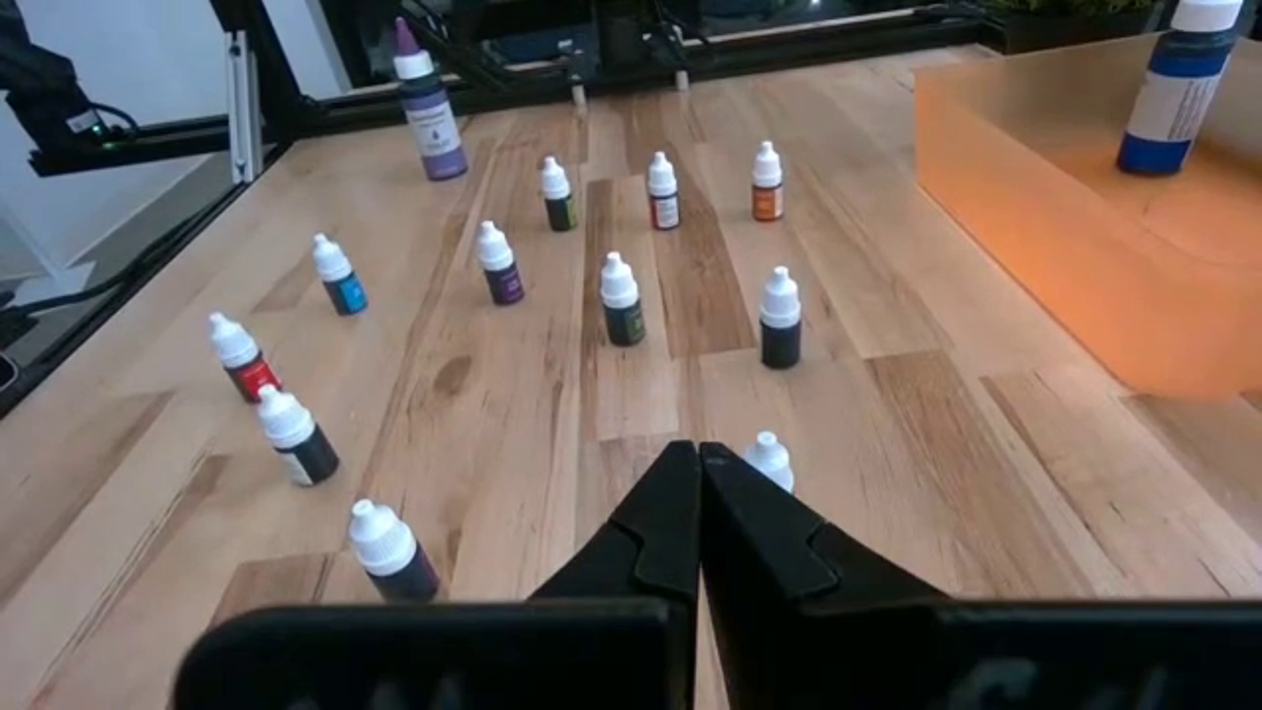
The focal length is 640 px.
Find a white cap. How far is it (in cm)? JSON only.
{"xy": [383, 541], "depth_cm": 20.2}
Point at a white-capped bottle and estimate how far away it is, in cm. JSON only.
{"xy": [300, 442], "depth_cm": 26.3}
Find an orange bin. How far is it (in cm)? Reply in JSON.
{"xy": [1132, 249], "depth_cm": 23.6}
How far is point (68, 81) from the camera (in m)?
0.621
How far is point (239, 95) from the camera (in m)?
0.597
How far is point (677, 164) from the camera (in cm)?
50.5
